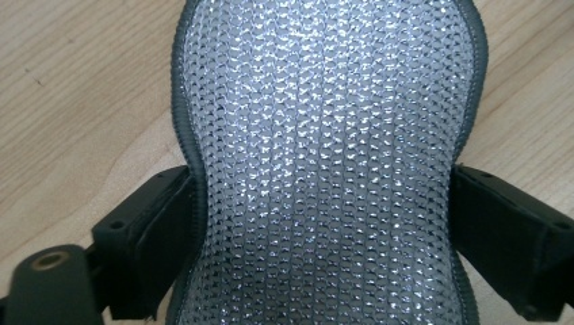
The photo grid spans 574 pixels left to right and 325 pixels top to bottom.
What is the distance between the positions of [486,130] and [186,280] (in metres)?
0.112

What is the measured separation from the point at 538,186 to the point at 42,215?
182 millimetres

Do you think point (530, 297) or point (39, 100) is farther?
point (39, 100)

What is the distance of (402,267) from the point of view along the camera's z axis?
0.080 meters

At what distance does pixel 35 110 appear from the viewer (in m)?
0.109

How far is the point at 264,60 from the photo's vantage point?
0.080 meters

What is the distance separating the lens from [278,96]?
80mm

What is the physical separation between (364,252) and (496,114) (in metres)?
0.072

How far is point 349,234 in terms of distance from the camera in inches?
3.17

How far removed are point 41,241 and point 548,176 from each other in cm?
18.8

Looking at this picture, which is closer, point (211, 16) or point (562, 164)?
point (211, 16)

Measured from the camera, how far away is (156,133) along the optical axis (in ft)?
0.354

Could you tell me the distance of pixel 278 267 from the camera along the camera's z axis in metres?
0.081

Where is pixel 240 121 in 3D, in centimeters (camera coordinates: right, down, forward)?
(-1.3, -1.1, 8.1)

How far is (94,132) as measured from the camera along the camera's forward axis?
0.109 metres

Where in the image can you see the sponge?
(332, 163)

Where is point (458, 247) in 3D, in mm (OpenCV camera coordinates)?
(48, 24, 82)
